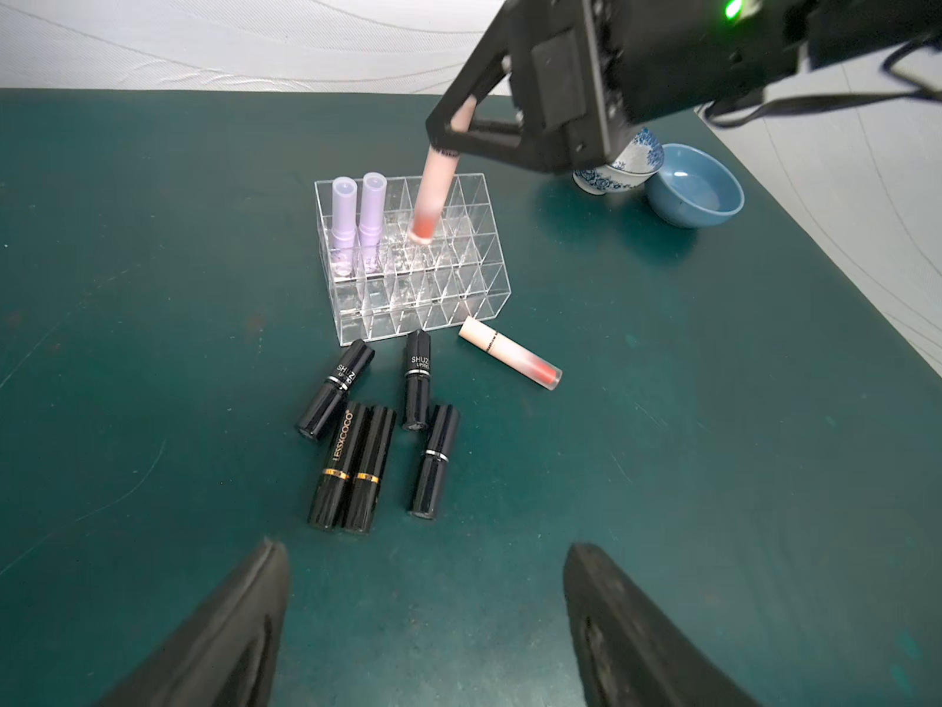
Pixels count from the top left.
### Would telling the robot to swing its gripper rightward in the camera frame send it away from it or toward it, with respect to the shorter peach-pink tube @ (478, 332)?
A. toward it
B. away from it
A

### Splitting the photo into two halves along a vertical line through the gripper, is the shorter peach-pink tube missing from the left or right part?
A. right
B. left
B

